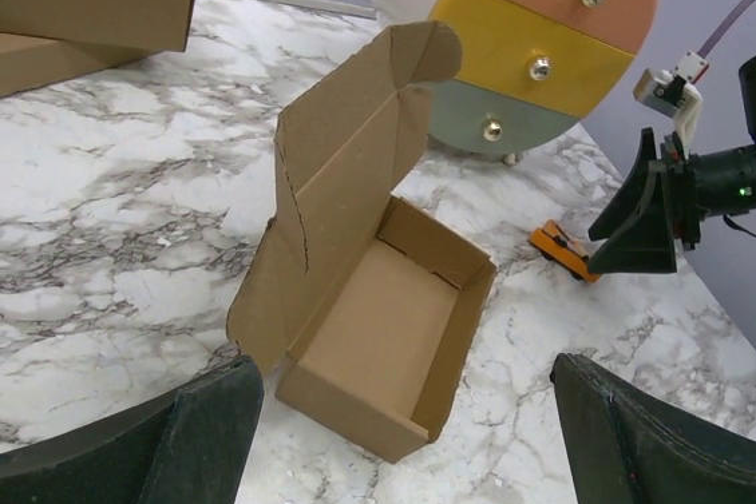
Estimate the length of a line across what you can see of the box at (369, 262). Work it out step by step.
Real span ≈ 25.9 cm
Endpoints: (327, 426), (431, 23)
Apparent span = √((431 - 327)² + (426 - 23)²) = 416 px
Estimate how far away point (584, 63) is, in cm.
50.3
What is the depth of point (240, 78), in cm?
48.3
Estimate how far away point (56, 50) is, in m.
0.365
